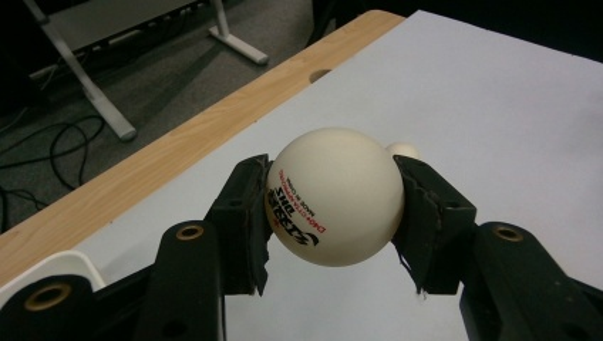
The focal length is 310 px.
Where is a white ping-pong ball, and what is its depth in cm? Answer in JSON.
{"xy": [333, 182], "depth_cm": 7.9}
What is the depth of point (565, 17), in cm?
64.9
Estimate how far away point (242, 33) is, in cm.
180.2
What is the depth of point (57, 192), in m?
1.175
